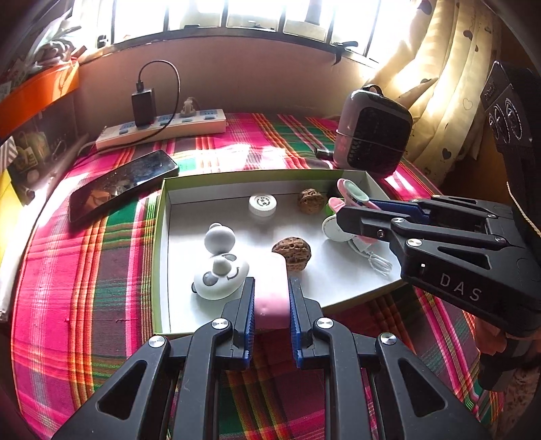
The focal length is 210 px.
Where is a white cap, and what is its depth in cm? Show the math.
Position in the image: (262, 205)
Edge pixels: (249, 204), (276, 206)
Apparent span = sqrt((276 - 249)**2 + (206 - 204)**2) = 27 px
Physical span ~ 2.6 cm
Distance from the camera = focal length * physical span / apparent span = 210 * 2.6 / 27 = 20.2 cm
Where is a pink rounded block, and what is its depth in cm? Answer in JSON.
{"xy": [271, 300], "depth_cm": 9.9}
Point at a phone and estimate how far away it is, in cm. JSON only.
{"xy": [106, 193], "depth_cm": 19.2}
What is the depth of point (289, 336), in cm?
14.0
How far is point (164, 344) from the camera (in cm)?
6.1
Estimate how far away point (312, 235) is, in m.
0.206
